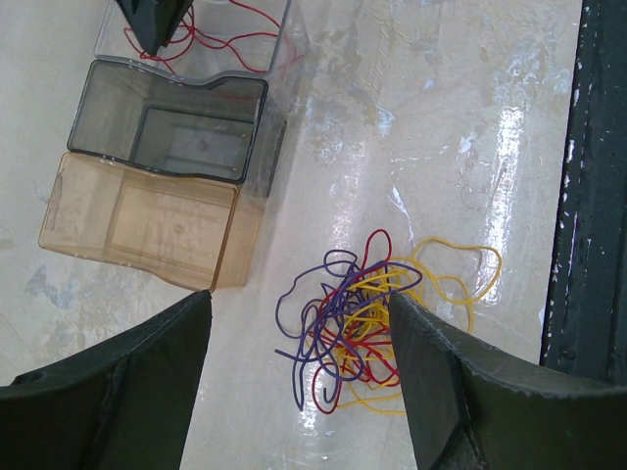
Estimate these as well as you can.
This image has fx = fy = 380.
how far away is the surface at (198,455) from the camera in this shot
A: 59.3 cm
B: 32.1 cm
B: 32.1 cm
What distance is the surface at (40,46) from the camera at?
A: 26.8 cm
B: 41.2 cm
B: 41.2 cm
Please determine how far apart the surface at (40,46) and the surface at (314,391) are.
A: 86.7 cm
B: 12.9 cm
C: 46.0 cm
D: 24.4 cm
C: 46.0 cm
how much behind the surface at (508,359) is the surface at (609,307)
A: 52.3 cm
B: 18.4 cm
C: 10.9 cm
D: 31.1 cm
B: 18.4 cm
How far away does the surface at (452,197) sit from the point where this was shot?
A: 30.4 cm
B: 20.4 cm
A: 30.4 cm
